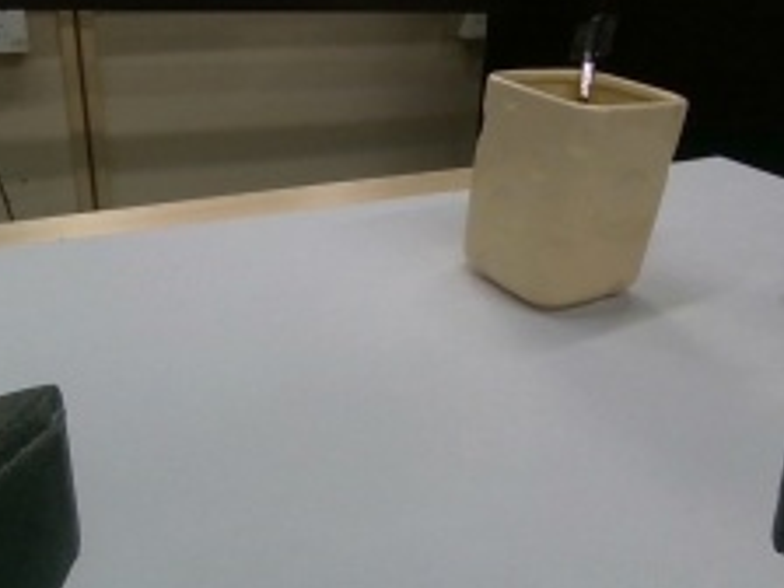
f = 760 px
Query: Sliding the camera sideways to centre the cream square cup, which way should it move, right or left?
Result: right
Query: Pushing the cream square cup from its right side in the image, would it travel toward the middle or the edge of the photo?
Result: the middle
